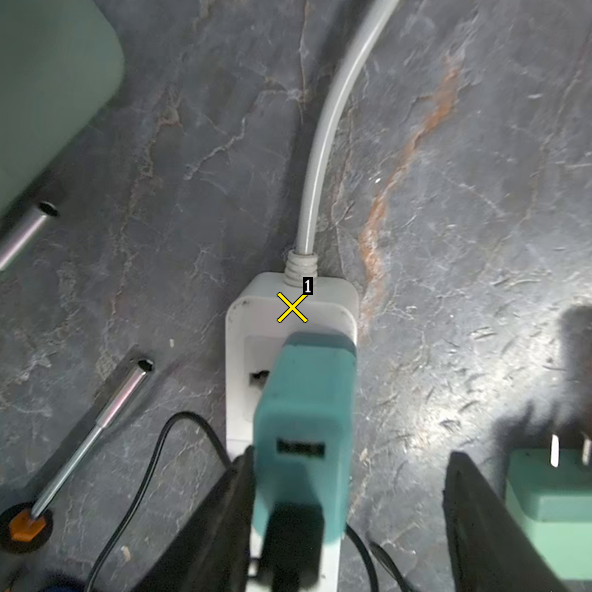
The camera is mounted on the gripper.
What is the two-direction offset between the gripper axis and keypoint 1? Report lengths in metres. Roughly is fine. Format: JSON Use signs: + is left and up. {"left_m": 0.02, "up_m": 0.02}
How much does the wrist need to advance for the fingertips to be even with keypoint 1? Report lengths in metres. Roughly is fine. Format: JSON {"estimate_m": 0.05}
